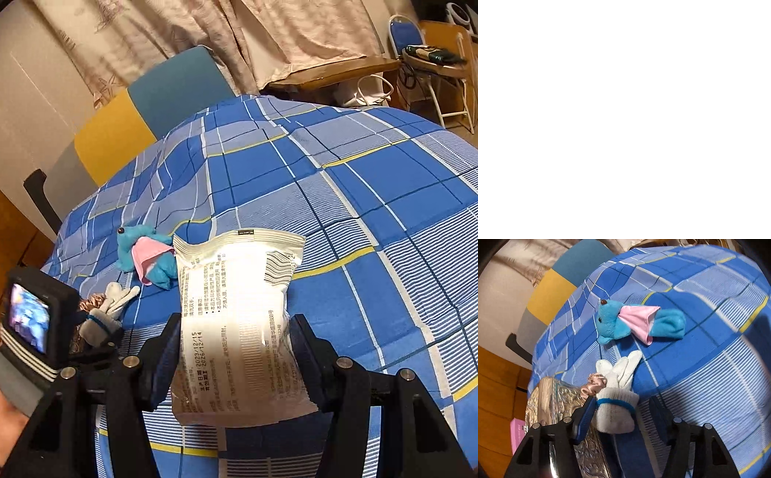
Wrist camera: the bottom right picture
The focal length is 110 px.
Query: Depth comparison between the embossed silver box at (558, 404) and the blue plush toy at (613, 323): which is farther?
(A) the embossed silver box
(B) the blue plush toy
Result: (B) the blue plush toy
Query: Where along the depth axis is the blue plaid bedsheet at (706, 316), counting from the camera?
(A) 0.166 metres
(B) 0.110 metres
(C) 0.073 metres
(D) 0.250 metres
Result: (B) 0.110 metres
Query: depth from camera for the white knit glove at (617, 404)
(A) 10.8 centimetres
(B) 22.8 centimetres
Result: (A) 10.8 centimetres
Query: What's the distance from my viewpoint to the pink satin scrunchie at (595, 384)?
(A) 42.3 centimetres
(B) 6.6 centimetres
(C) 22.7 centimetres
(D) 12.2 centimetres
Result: (D) 12.2 centimetres
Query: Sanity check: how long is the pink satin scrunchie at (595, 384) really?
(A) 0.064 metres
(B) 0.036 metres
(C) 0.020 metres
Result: (B) 0.036 metres
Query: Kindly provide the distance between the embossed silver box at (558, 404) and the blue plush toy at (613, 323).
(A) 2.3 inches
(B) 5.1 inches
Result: (B) 5.1 inches
